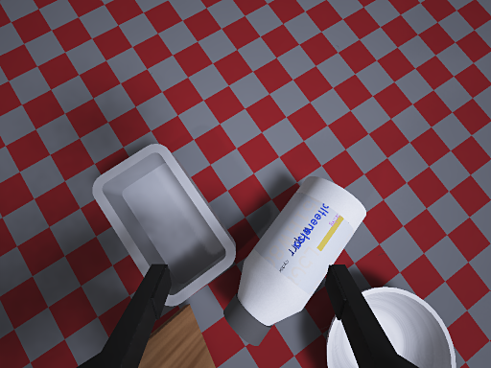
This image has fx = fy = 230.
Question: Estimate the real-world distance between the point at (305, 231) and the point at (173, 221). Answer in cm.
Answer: Around 9.9 cm.

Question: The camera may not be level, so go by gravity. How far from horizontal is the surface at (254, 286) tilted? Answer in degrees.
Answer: Around 44 deg.

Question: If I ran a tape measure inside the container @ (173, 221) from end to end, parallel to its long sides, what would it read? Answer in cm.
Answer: Around 8.6 cm.

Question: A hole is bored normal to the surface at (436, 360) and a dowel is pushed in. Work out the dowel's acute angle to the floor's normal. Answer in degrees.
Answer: Around 61 deg.

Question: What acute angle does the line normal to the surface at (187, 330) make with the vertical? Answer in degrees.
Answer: Around 62 deg.

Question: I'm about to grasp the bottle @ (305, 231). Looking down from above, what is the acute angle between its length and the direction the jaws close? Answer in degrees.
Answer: Around 52 deg.

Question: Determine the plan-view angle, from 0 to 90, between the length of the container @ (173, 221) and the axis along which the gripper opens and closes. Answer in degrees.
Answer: Around 54 deg.

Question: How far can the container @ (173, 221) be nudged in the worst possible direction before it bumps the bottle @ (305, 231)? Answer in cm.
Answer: Around 0.7 cm.

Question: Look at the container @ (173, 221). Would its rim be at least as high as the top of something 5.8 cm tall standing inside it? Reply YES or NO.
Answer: NO.

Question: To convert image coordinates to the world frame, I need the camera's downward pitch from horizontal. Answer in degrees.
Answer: Around 80 deg.

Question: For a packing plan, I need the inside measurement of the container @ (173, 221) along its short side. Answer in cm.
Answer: Around 4.5 cm.

